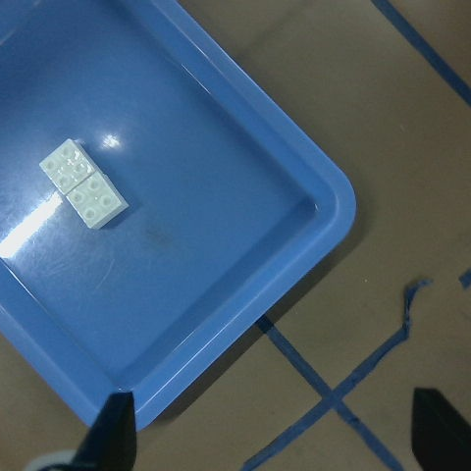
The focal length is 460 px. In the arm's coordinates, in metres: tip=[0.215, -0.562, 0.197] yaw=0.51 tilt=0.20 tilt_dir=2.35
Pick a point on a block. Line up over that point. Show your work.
Block: at (96, 200)
Where the gripper would land: (267, 329)
Offset right in the picture ≈ -0.130 m
Offset up in the picture ≈ 0.102 m
Picture right, in the arm's axes = (cos(yaw), sin(yaw)) = (cos(0.51), sin(0.51)) = (0.873, 0.488)
Picture up, in the arm's axes = (-sin(yaw), cos(yaw)) = (-0.488, 0.873)
Move = offset right * picture right + offset up * picture up = -0.130 * (0.873, 0.488) + 0.102 * (-0.488, 0.873) = (-0.163, 0.026) m
New position = tip + move = (0.215, -0.562) + (-0.163, 0.026) = (0.052, -0.536) m
Distance to move = sqrt((-0.163)^2 + 0.026^2) = 0.165 m
Already lined up (within 0.02 m)? 0.165 >= 0.02, so no
